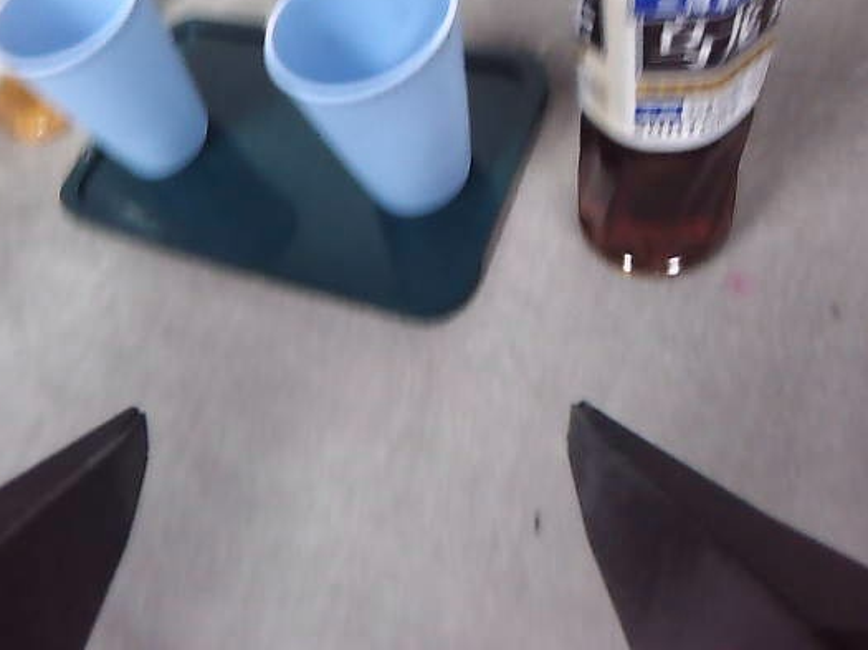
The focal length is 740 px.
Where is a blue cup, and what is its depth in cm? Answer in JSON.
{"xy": [76, 25], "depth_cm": 41.5}
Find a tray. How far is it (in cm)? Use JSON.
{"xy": [265, 204], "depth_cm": 41.5}
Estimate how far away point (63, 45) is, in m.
0.414
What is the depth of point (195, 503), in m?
0.345
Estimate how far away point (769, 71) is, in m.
0.367
